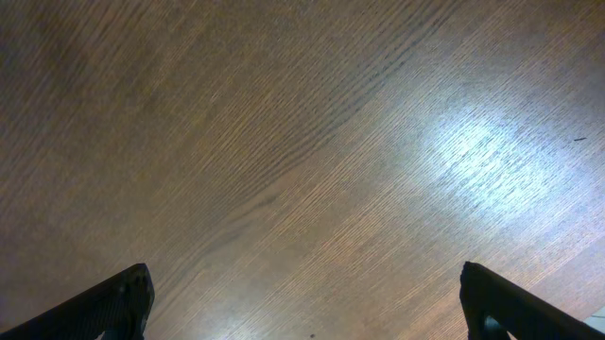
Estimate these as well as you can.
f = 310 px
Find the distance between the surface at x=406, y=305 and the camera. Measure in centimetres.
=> approximately 33.3 centimetres
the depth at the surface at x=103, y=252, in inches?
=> approximately 11.5 inches
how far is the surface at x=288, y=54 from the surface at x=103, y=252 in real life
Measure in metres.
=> approximately 0.253 metres
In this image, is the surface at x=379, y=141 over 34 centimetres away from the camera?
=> no
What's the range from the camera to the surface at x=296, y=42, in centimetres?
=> approximately 23.7 centimetres
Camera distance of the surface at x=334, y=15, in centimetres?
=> approximately 23.2 centimetres
